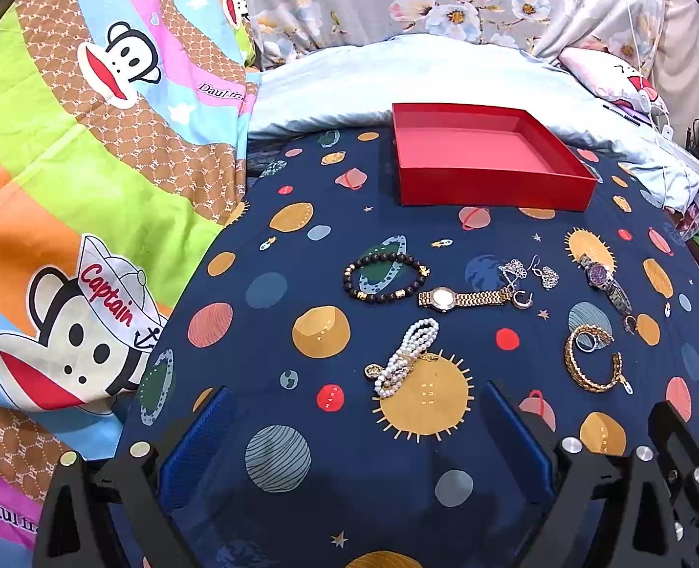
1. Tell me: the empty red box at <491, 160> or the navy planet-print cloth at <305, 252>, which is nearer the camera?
The navy planet-print cloth.
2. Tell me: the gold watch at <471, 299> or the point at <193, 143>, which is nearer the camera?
The gold watch at <471, 299>.
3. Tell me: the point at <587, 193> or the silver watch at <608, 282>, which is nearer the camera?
The silver watch at <608, 282>.
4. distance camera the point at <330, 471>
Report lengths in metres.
0.164 metres.
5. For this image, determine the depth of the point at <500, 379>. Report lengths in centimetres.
18.7 centimetres.
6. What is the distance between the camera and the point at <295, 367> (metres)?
0.217 metres.
